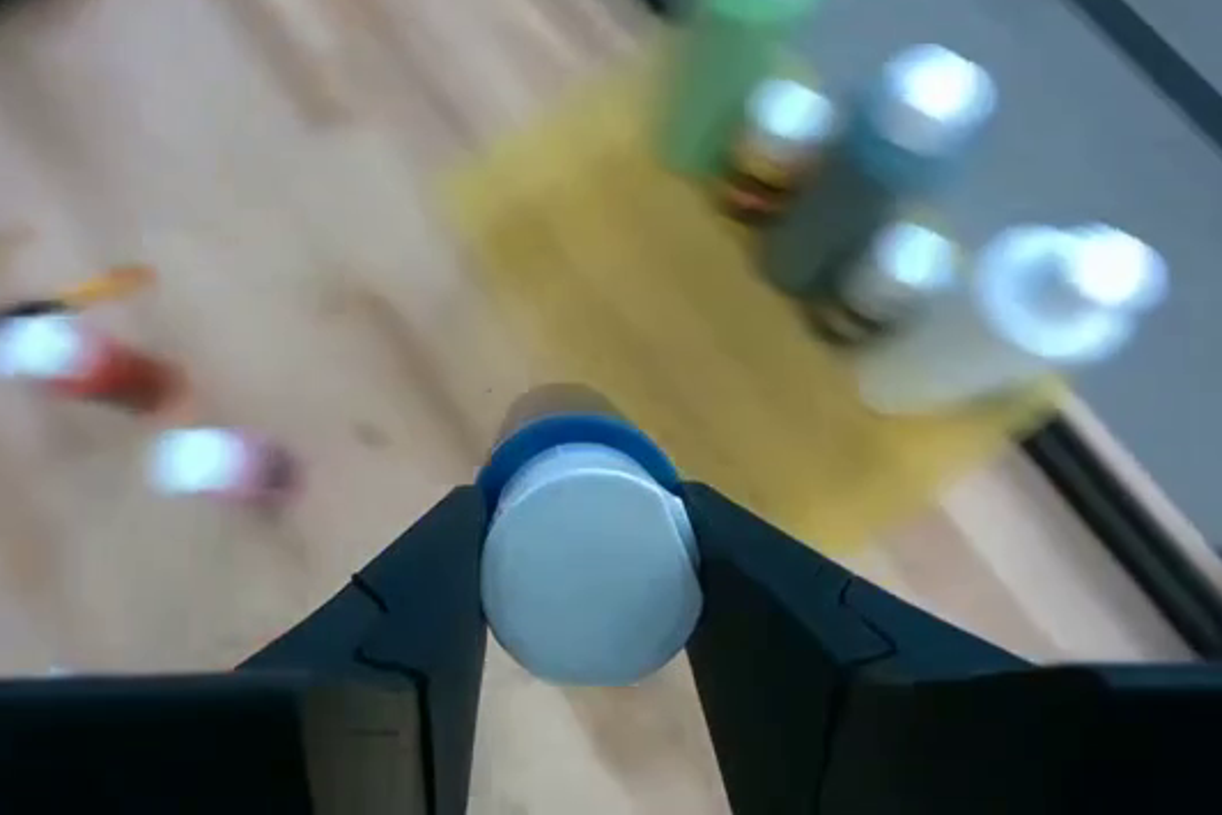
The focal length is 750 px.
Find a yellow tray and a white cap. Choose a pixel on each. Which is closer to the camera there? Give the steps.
Yellow tray: pixel (612, 260), depth ≈ 42.0 cm
White cap: pixel (198, 455), depth ≈ 30.9 cm
Comparison: 30.9 < 42.0
Answer: white cap
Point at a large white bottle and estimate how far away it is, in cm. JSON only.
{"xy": [1062, 290], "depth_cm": 24.9}
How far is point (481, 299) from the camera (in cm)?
41.9
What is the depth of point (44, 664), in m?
0.392
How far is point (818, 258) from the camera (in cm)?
35.6
